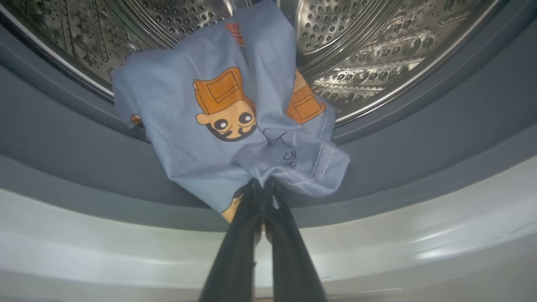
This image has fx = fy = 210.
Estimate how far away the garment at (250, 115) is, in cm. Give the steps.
True span ≈ 12.1 cm
Endpoints: (158, 156), (310, 90)
Apparent span = √((310 − 158)² + (156 − 90)²) = 166 px
Distance from the camera = focal length × true span / apparent span = 210 × 12.1 / 166 = 15.3 cm
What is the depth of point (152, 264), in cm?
16.5
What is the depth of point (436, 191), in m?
0.11
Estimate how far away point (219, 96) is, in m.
0.14
